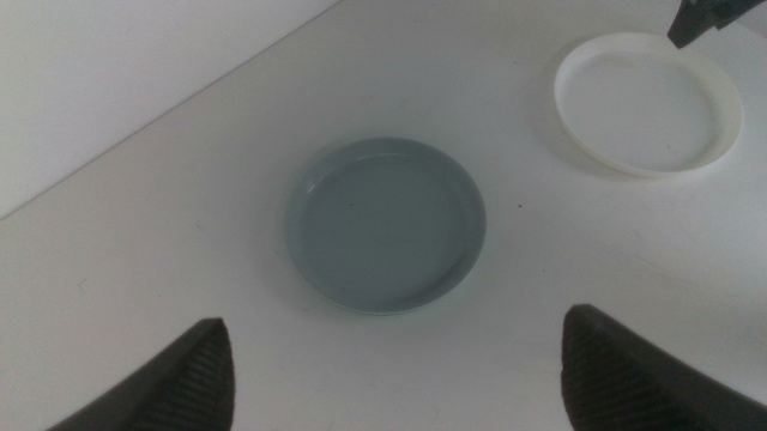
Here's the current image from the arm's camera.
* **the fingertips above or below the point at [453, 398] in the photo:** Above.
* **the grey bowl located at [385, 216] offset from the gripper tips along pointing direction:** 0.40 m.
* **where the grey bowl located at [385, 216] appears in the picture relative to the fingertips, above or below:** Above.
